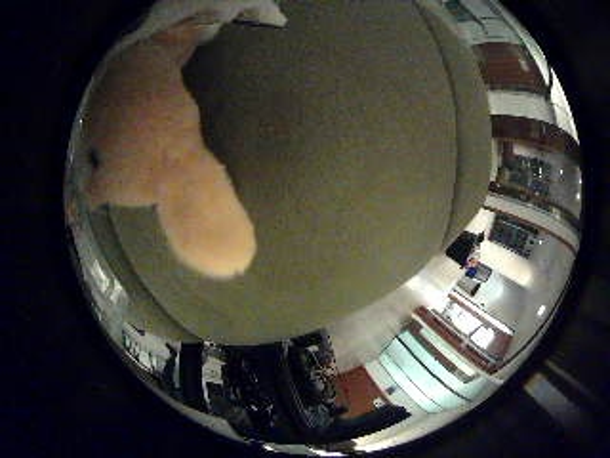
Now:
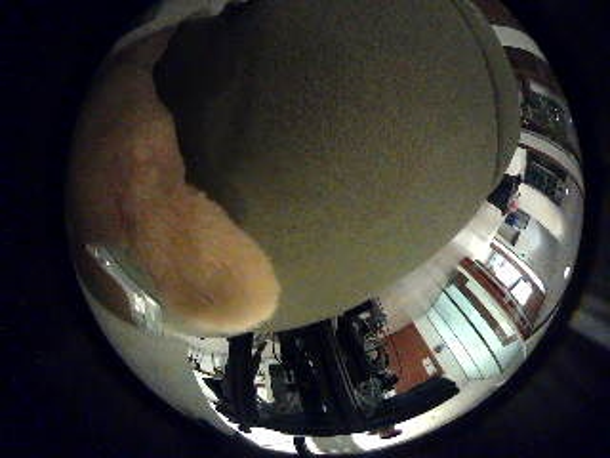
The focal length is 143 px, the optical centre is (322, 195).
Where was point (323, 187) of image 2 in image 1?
[303, 242]
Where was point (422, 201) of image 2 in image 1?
[367, 258]
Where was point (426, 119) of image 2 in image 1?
[378, 207]
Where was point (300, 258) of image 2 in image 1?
[275, 283]
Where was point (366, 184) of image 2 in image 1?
[330, 243]
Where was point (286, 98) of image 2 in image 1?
[297, 190]
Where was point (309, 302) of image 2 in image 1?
[271, 320]
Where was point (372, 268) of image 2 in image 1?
[325, 300]
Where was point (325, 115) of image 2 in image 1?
[315, 203]
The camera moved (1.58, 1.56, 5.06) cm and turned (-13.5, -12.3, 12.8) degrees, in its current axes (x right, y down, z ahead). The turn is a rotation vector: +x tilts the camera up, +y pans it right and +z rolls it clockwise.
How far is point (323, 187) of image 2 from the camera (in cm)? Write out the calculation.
Same point in image 1: (303, 242)
Lens distortion: small
Corrected for the turn = (303, 242) rotated by (13.5, 12.3, -12.8) degrees = (341, 206)
Shift in y = 206 − 187 = 19 px
Pixels from centre = 206 − 195 = 11 px
Depth = (focal length × move down − pixels from centre × move ahead) ÷ shift = (143 × 1.56 − 11 × 5.06) ÷ 19 = (223.08 − 55.66) ÷ 19 = 167.42 ÷ 19 = 8.8 cm
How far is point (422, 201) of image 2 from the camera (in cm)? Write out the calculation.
Same point in image 1: (367, 258)
Lens distortion: too large to triangulate
Depth by eye ≈ 10.6 cm
